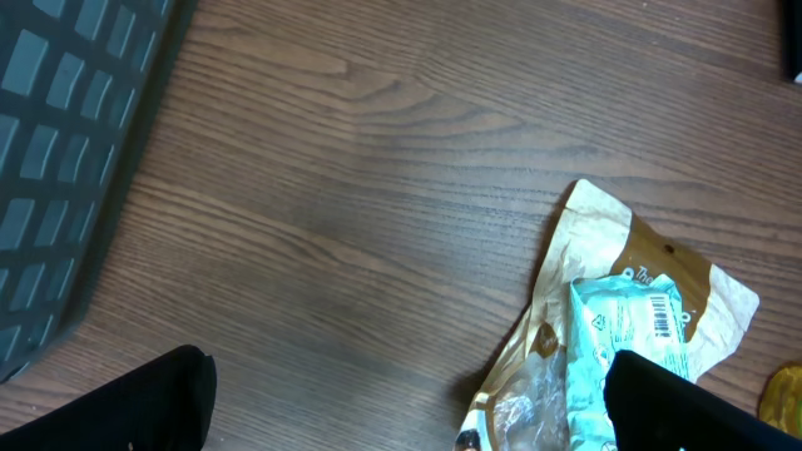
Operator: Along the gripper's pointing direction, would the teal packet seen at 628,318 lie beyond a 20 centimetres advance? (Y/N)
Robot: N
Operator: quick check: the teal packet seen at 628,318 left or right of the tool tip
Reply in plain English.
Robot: Aligning the TCP with the teal packet seen at 628,318 requires a shift to the right.
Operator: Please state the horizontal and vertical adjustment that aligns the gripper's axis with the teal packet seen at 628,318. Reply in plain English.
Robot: To line the gripper up with the teal packet seen at 628,318 in its own frame, it should move 13.3 centimetres right and 8.1 centimetres down.
